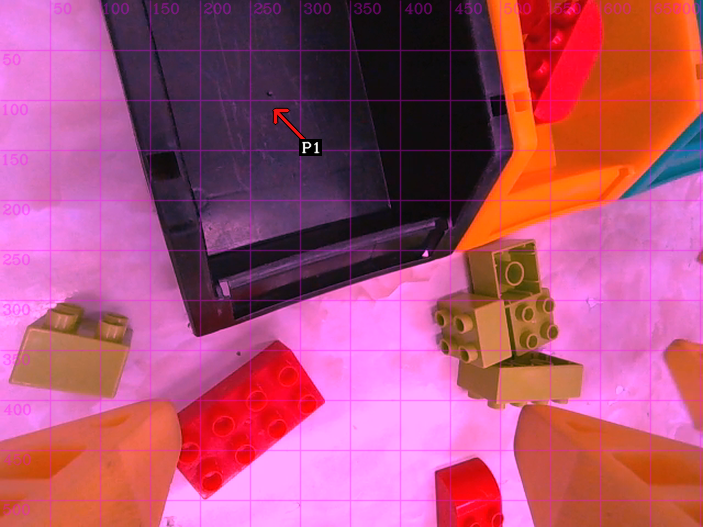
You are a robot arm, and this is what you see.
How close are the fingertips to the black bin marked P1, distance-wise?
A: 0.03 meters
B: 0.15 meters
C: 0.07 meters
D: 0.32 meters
B: 0.15 meters
